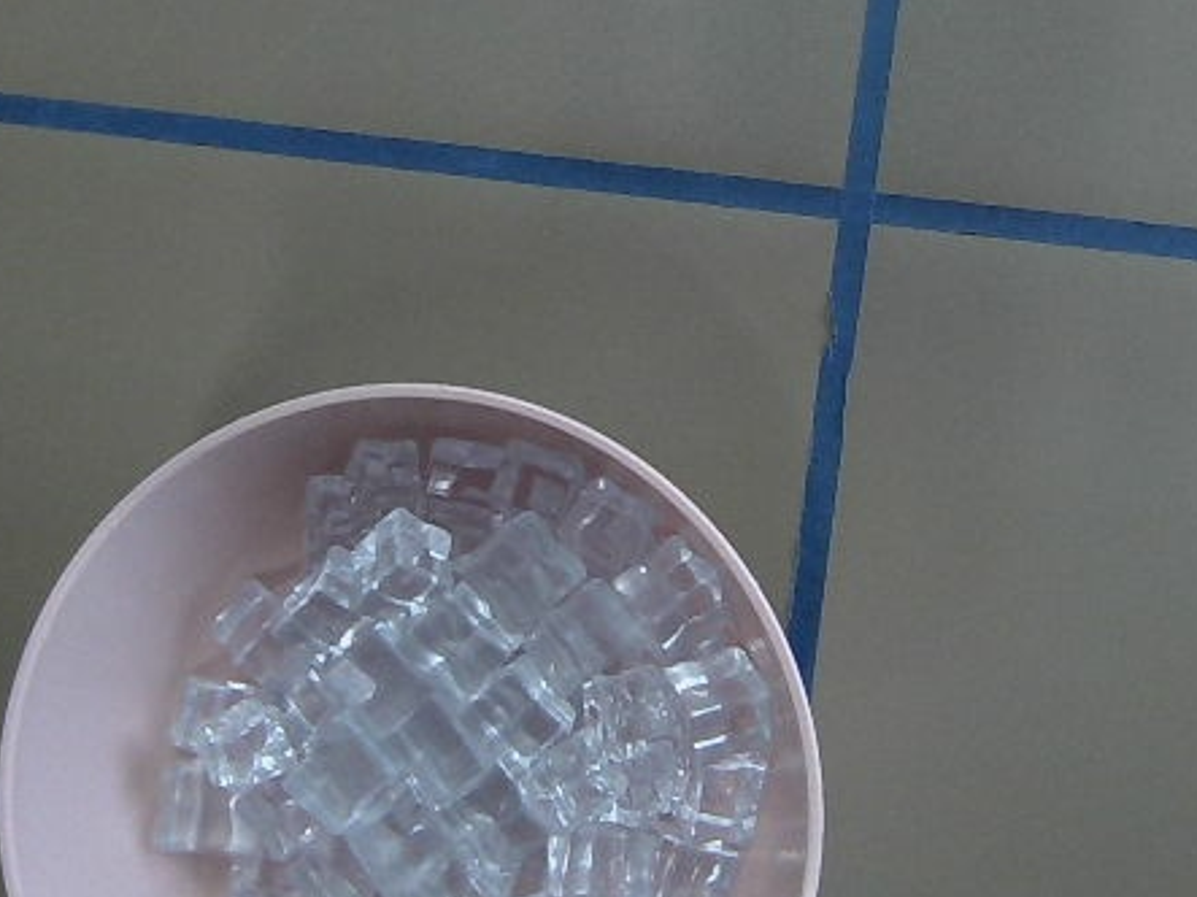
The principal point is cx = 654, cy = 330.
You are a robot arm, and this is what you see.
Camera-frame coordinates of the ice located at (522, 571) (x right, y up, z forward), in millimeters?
(-35, -65, 336)
